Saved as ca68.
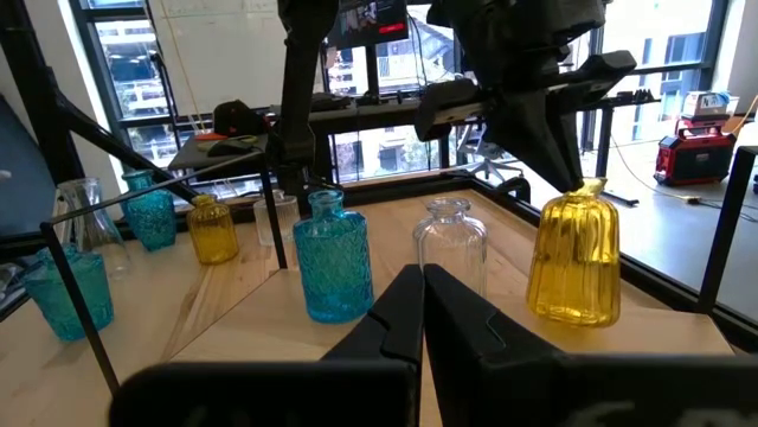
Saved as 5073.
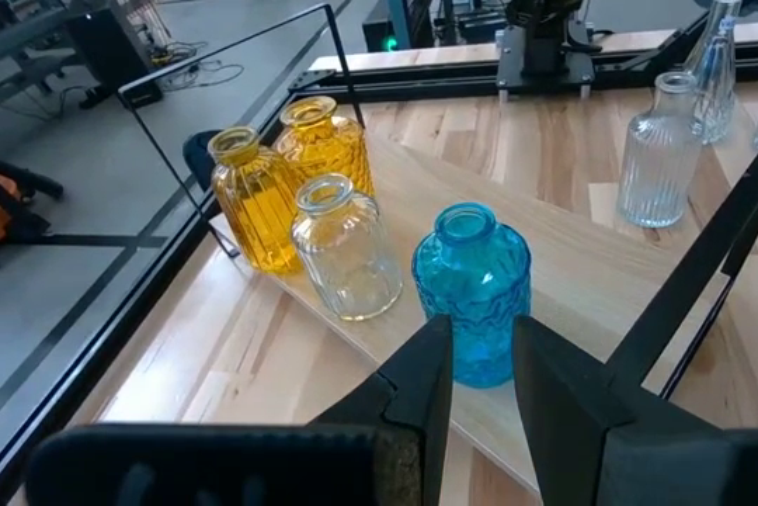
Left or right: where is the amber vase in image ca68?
Right.
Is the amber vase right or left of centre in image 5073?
Left.
